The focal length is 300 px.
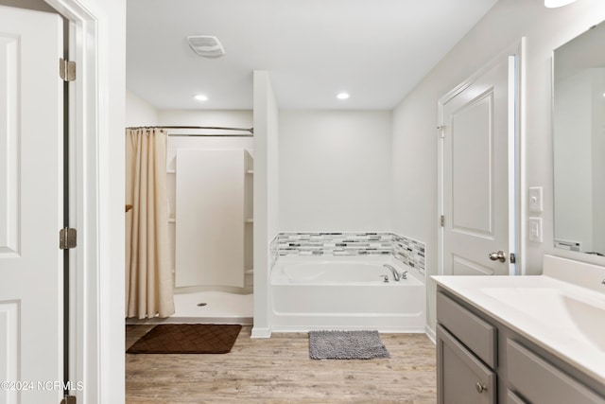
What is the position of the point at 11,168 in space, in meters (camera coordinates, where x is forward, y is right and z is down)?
(1.15, -1.13, -0.13)

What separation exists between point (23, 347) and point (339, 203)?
10.2ft

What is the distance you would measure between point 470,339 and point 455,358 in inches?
6.6

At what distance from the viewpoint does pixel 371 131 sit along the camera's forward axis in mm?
3803

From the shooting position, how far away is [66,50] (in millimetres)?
1244

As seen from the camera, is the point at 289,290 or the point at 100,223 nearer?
the point at 100,223

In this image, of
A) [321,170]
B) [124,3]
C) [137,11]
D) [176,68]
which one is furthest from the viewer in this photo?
[321,170]

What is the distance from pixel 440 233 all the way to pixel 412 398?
3.84ft

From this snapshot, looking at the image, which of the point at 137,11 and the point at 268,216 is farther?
the point at 268,216

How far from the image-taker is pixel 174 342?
8.35 ft

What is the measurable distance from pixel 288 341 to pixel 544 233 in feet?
6.67

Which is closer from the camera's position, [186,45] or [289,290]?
[186,45]

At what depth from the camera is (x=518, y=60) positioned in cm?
153

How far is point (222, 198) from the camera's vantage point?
12.4 feet

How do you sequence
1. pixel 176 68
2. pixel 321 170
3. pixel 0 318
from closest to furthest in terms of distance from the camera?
pixel 0 318
pixel 176 68
pixel 321 170

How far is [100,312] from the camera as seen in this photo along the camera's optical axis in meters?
1.23

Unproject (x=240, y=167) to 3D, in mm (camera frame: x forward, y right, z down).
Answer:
(3746, -783, -430)

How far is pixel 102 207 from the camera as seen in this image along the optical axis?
49.3 inches

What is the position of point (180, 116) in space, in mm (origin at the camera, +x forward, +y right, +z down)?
(3924, -1621, -1127)

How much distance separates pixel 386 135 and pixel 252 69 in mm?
1925

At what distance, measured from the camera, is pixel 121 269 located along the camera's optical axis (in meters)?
1.40

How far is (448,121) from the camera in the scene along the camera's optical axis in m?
2.22

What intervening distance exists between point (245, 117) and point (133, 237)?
200cm
